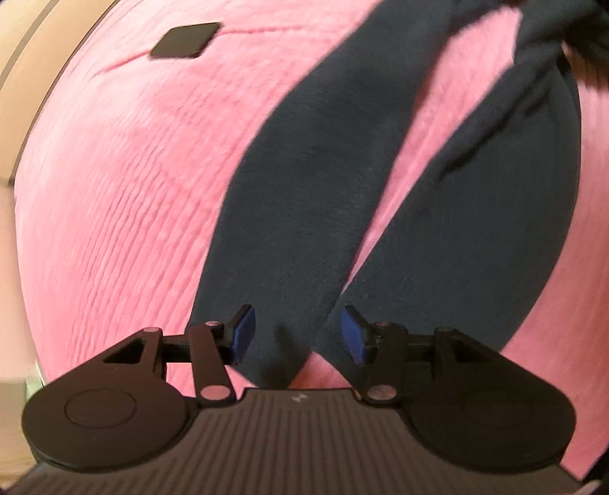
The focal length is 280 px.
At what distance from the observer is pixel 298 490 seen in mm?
35

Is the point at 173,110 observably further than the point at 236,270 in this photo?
Yes

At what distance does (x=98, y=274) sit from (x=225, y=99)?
0.268 meters

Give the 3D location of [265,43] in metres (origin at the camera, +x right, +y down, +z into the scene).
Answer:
(-0.043, -0.229, 0.253)

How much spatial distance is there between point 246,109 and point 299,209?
0.121m

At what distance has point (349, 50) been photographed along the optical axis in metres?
0.212

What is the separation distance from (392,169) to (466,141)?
0.060 meters

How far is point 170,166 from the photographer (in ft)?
0.879

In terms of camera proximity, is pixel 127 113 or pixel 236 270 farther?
pixel 127 113

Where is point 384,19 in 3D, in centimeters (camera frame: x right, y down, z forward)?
(8.2, -23.2, 20.6)

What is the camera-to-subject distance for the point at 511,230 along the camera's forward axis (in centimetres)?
15.0

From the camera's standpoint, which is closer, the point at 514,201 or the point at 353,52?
the point at 514,201

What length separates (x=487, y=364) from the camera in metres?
0.064

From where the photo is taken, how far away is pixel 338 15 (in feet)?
0.744

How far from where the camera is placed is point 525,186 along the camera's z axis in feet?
0.485

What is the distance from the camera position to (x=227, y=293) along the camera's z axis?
21.5 centimetres

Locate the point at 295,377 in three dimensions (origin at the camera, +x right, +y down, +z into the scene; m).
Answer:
(-0.006, 0.093, 0.190)

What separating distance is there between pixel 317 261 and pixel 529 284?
0.491 ft

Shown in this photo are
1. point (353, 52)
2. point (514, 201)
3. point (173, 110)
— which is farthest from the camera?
point (173, 110)

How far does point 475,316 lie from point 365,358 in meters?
0.105

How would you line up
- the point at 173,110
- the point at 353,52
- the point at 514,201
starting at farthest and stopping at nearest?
the point at 173,110 → the point at 353,52 → the point at 514,201

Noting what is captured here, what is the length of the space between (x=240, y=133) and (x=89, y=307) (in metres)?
0.303

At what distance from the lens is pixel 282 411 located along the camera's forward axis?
5.7cm
